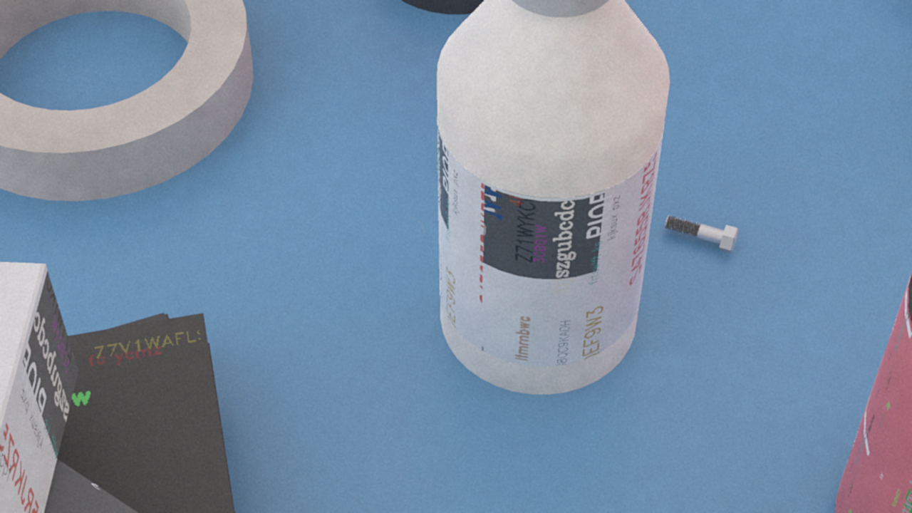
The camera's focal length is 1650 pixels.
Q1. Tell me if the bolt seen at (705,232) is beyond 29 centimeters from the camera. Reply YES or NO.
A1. YES

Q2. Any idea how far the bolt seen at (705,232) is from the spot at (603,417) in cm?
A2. 7.9 centimeters

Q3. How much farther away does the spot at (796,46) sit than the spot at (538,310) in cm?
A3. 13.1 centimeters

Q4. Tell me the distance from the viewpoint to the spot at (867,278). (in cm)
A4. 53.9 centimeters

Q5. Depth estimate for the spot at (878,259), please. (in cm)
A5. 54.4 centimeters

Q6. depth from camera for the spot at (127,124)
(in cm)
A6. 55.1 centimeters

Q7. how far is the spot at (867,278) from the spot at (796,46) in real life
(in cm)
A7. 11.0 centimeters

